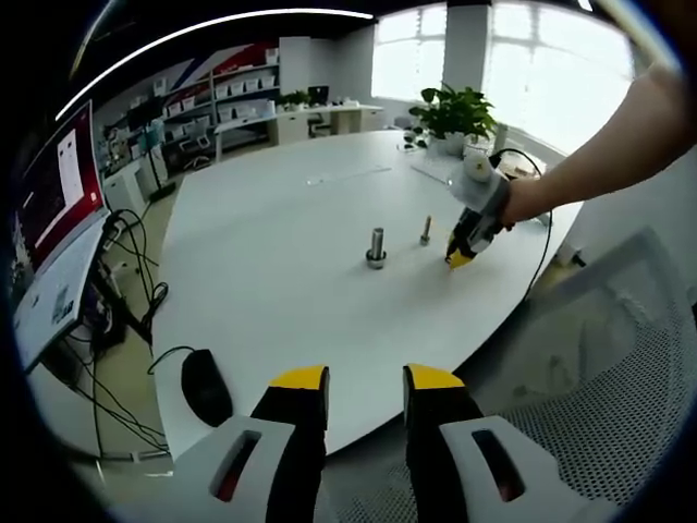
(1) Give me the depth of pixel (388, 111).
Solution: Roughly 334.3 cm
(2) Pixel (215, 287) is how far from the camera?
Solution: Roughly 34.7 cm
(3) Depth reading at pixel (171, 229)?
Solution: Roughly 48.5 cm
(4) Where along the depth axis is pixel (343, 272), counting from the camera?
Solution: Roughly 38.1 cm
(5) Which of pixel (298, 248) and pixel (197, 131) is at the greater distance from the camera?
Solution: Pixel (197, 131)
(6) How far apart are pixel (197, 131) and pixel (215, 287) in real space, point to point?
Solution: Roughly 537.2 cm
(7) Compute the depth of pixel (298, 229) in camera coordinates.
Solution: Roughly 47.0 cm
